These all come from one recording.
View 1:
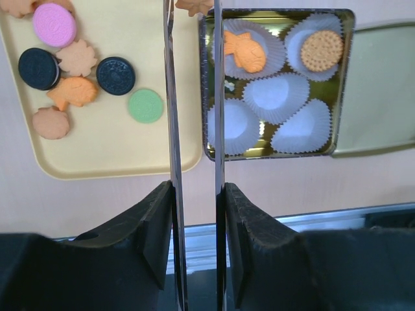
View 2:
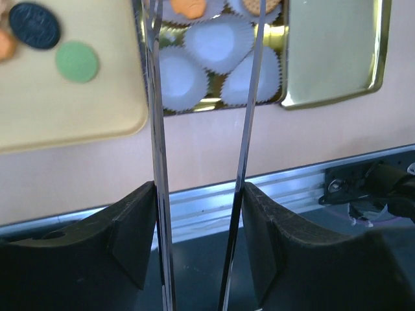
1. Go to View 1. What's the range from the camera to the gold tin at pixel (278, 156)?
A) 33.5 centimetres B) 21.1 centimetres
A)
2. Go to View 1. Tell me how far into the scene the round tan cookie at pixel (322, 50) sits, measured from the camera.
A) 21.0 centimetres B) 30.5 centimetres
B)
